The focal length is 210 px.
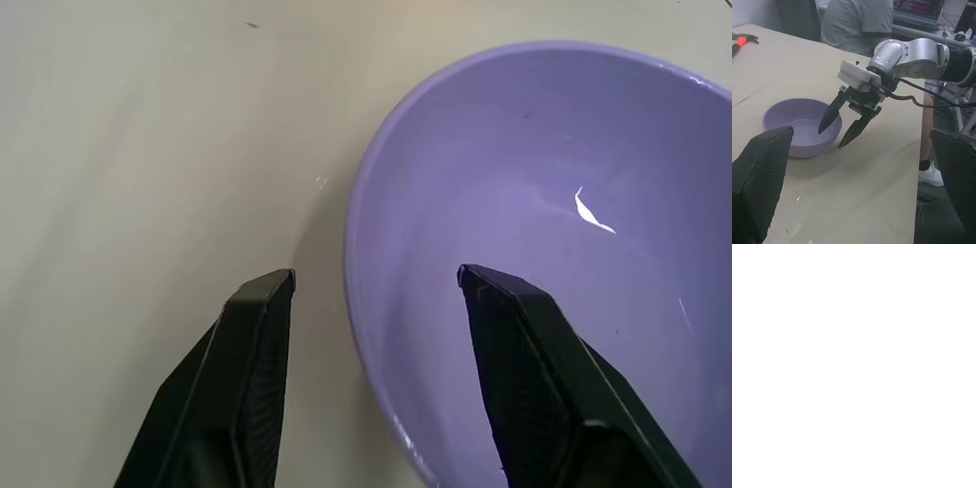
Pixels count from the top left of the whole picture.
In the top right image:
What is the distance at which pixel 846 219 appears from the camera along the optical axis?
10.66 inches

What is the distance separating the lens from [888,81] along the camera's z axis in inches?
12.79

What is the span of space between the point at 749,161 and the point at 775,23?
0.99 metres

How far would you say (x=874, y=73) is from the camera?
0.29m

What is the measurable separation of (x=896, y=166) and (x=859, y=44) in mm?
747

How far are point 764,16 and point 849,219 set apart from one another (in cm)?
88.6

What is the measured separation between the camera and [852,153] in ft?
1.19

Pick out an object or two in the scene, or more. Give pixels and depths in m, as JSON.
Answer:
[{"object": "seated person", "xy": [859, 22], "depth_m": 0.906}]

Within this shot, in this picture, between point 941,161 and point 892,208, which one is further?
point 892,208

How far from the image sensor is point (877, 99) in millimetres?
312

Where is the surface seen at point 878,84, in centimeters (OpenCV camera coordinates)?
(3.6, -5.4, 29.6)

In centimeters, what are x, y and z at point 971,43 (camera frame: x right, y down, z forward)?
(69.6, -46.9, 121.6)

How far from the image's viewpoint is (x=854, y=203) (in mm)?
290

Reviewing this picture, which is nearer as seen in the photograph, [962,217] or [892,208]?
[962,217]

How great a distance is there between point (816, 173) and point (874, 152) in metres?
0.11

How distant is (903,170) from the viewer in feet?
1.16

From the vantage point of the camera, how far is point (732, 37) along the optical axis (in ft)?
2.18
